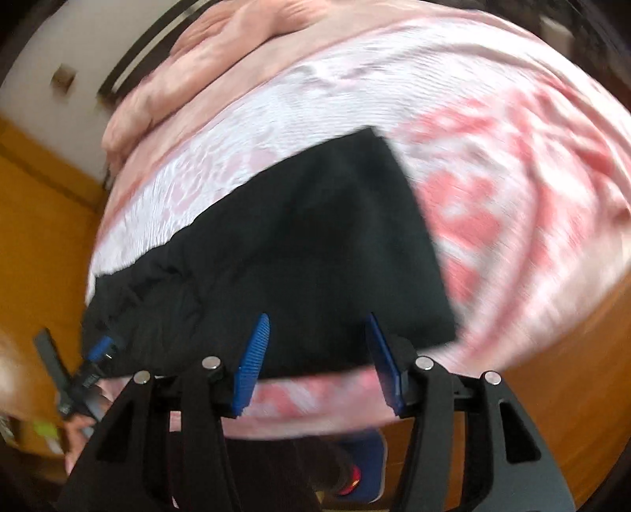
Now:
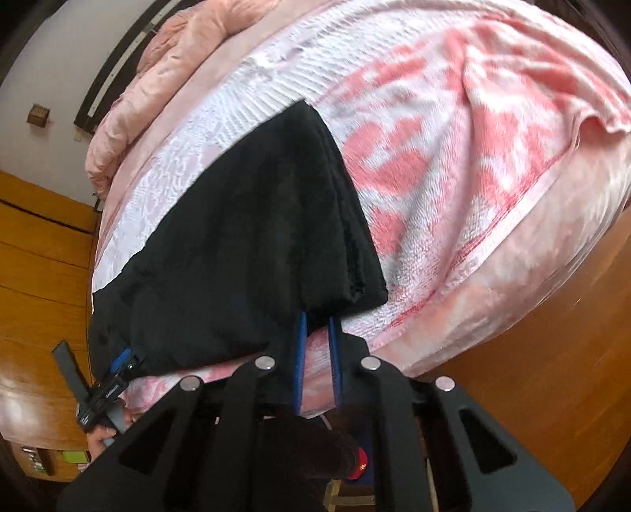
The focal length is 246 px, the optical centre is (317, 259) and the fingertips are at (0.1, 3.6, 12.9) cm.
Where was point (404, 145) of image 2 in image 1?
[477, 203]
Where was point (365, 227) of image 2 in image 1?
[439, 269]
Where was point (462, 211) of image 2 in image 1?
[521, 273]
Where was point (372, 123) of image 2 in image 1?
[448, 173]
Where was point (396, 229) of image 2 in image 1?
[468, 280]
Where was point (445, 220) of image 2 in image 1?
[508, 278]
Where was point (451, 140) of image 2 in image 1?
[519, 209]
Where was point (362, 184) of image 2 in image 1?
[438, 231]
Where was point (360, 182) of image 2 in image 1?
[436, 229]
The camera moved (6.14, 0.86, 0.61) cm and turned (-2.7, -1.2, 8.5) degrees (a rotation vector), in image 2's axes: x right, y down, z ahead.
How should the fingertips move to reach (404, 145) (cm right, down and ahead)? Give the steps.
In image 1: (477, 203)
Lens distortion: too large to triangulate
Estimated depth ≈ 14.6 cm
Right of the camera ≈ 5.9 cm
Down from the camera ≈ -7.8 cm
Offset = (right, down, depth) - fingertips = (5.9, -7.8, 14.6) - (0.1, 3.6, 12.9) = (5.8, -11.4, 1.7) cm
If I closed now, would that point be between the fingertips? no
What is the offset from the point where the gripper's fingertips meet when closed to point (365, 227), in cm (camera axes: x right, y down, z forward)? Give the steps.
In image 1: (439, 269)
Lens distortion: too large to triangulate
Estimated depth ≈ 14.3 cm
Right of the camera = (x - centre x) · depth / focal length = (365 - 317) · 14.3 / 246 = 2.8 cm
Down from the camera = (y - centre y) · depth / focal length = (227 - 259) · 14.3 / 246 = -1.9 cm
Offset = (right, down, depth) - fingertips = (2.8, -1.9, 14.3) - (0.1, 3.6, 12.9) = (2.7, -5.5, 1.4) cm
If I closed now, would that point be between the fingertips? no
